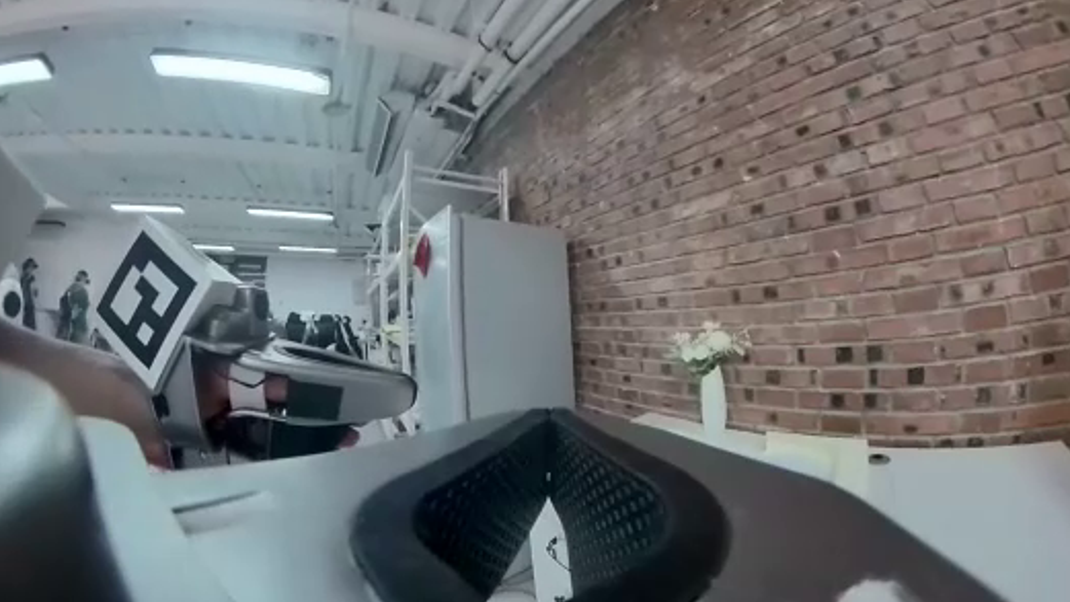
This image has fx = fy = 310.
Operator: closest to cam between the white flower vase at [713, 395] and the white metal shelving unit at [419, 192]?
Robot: the white flower vase
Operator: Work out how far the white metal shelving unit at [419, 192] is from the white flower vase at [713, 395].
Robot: 68.6 inches
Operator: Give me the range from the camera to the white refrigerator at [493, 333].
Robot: 42.5 inches
